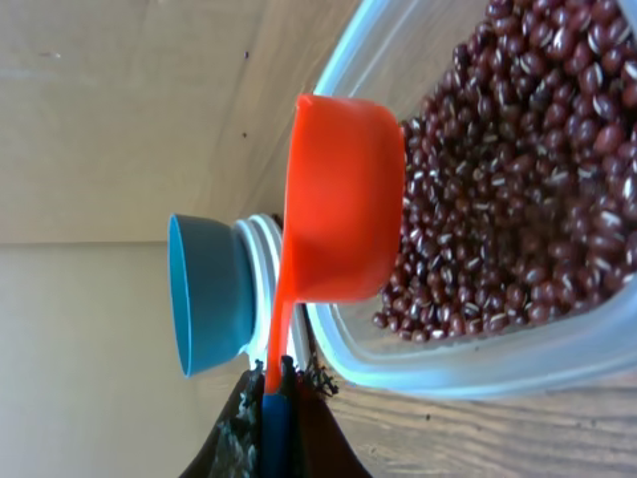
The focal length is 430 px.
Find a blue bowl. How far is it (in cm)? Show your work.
Location: (210, 279)
Opposite edges: (203, 219), (220, 364)
Size in pixels = sqrt((220 - 203)**2 + (364 - 219)**2) = 146 px
Real size ~ 13.9 cm
Distance = focal length * real size / size in pixels = 430 * 13.9 / 146 = 40.9 cm
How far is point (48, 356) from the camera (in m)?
1.04
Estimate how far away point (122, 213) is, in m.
0.95
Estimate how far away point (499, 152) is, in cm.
14.4
